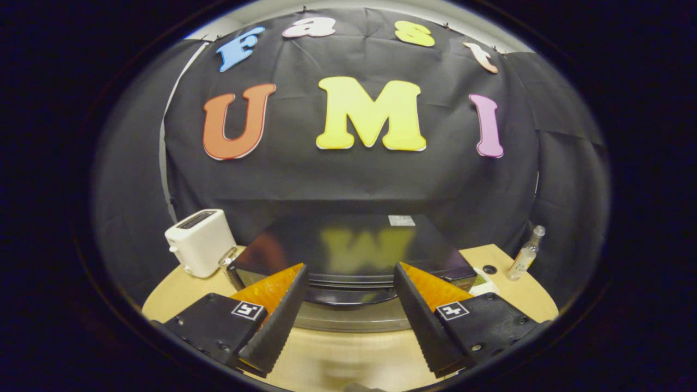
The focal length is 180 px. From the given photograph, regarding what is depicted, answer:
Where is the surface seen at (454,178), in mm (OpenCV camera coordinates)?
(365, -83, 553)

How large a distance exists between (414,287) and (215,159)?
0.712 meters

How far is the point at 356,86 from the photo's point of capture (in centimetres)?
47.3

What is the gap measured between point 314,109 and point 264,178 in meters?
0.308

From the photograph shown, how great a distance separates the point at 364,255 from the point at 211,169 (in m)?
0.645

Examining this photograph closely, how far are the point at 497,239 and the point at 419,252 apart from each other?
0.738m

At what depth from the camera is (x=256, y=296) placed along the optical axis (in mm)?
81

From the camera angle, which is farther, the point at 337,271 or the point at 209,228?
the point at 209,228

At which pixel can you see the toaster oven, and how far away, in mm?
[353, 247], 256 mm

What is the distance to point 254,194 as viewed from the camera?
534 mm

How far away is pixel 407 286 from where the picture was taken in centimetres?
10.7

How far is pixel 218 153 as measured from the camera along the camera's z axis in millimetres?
478

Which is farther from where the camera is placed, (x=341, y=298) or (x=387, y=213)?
(x=387, y=213)

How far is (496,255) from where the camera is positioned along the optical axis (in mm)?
446

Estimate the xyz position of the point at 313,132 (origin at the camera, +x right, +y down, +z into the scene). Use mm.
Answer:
(-127, -239, 510)

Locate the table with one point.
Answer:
(337,354)

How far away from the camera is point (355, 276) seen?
191 millimetres

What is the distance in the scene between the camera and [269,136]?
1.630ft

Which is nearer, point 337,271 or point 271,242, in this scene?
point 337,271
